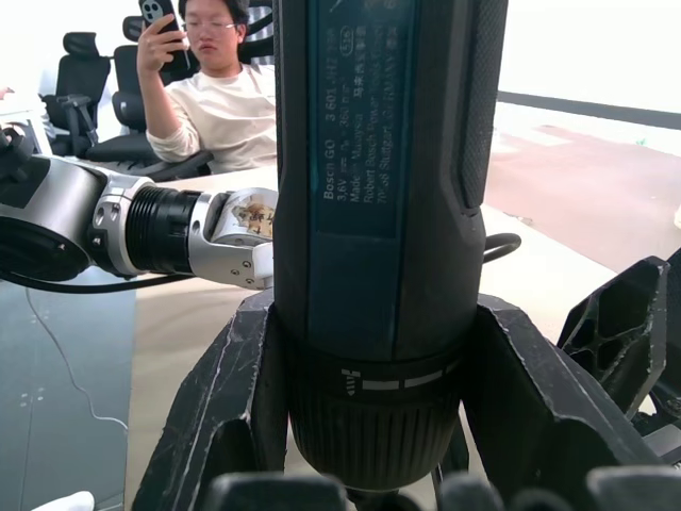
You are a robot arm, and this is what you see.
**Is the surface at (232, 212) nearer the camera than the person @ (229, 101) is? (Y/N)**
Y

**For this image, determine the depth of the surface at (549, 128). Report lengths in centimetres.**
85.6 cm

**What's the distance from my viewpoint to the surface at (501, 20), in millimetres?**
61 mm

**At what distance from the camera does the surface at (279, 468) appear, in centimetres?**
7.2 cm

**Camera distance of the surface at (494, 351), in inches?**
2.8 in

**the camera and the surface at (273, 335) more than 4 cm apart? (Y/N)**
Y

